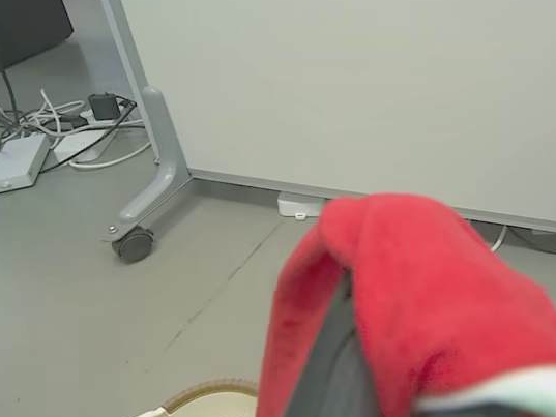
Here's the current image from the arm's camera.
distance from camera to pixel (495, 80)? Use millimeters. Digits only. 629
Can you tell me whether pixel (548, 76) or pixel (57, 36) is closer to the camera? pixel (548, 76)
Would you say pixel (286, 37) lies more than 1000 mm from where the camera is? no
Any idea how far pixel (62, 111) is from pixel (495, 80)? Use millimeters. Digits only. 1228
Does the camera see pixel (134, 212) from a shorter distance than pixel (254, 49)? no
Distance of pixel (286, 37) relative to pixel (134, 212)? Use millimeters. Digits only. 413
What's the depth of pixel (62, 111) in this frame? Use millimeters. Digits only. 1514
